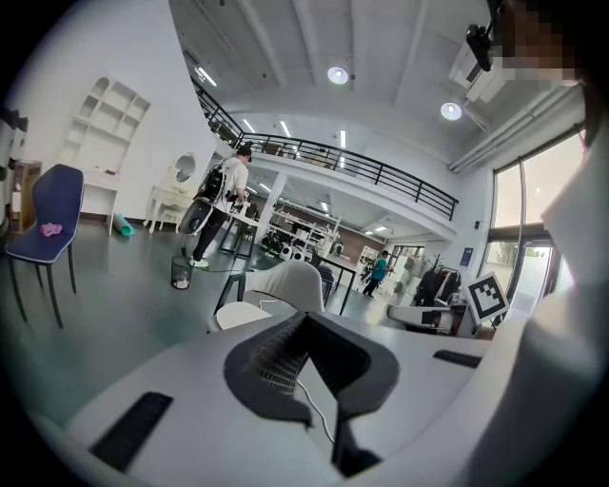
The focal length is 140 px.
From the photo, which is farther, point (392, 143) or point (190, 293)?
point (392, 143)

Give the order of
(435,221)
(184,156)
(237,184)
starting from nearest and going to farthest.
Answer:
(237,184)
(184,156)
(435,221)

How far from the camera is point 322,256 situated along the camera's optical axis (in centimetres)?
198.9

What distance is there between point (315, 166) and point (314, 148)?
0.849m

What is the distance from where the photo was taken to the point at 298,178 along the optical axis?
13.377 feet

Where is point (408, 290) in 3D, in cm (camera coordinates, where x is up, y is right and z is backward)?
(-142.3, 303.6, -356.0)

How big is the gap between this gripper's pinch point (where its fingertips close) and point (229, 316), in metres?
0.696

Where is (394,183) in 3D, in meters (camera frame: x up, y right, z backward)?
(1.673, 2.522, -3.506)

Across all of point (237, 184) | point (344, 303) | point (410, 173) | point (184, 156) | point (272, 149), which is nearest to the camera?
point (237, 184)

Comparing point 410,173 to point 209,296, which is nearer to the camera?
point 209,296

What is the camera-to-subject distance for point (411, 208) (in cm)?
315.6

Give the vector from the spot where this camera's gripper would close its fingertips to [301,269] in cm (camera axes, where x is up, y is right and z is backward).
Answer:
(-11.5, -3.2, -75.4)

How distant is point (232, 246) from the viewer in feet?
9.899

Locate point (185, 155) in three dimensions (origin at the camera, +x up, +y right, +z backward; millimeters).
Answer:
(1653, -2279, -2005)

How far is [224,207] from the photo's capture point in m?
1.539

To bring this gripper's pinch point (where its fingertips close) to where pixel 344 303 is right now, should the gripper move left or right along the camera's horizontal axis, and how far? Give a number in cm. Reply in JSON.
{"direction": "right", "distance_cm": 52.2}

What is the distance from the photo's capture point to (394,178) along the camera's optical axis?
351.2 cm

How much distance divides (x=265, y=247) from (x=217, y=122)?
4.624 metres

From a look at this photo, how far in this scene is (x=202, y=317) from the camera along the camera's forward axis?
3.154 ft

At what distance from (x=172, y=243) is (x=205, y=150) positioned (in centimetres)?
205.2

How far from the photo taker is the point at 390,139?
3.673m

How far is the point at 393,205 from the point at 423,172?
1.786m

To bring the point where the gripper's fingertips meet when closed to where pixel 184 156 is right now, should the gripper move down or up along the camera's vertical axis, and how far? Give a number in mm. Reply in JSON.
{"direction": "up", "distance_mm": 1746}

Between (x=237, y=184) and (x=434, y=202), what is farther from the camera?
(x=434, y=202)

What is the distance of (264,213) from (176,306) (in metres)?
3.415

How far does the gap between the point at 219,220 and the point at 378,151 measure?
15.551ft

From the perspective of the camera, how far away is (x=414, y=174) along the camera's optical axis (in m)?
3.462
